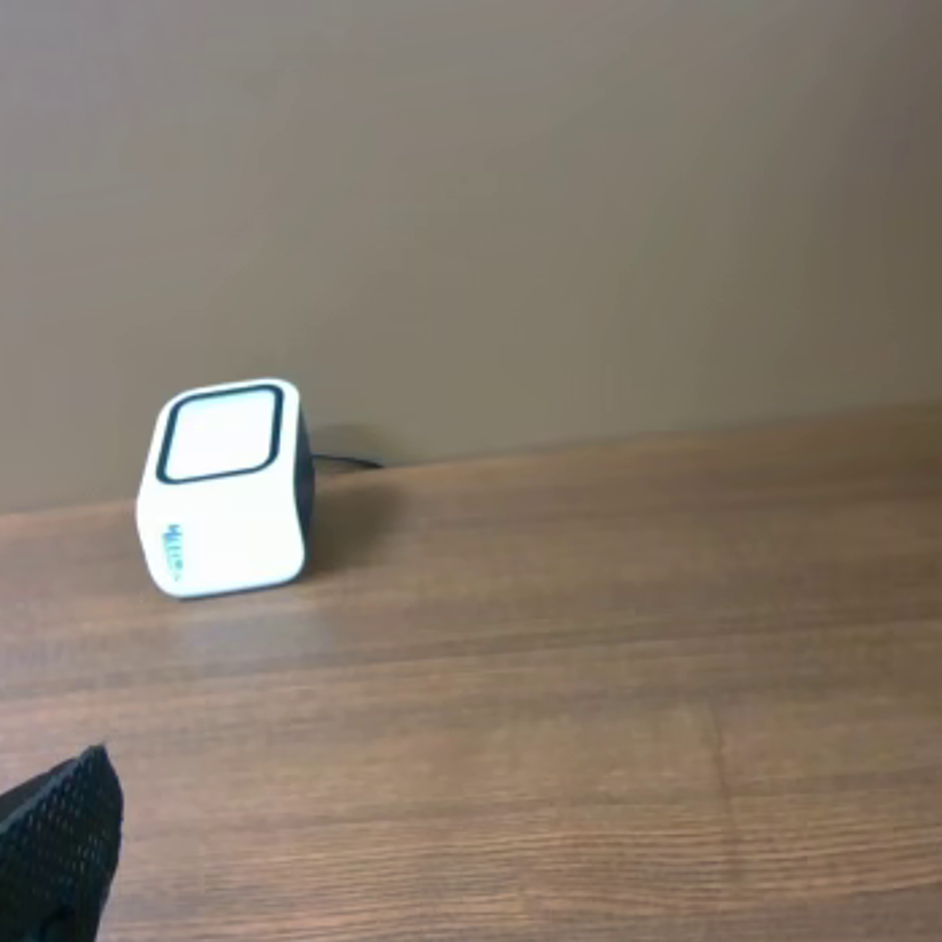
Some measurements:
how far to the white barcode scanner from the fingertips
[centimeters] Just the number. 43.8
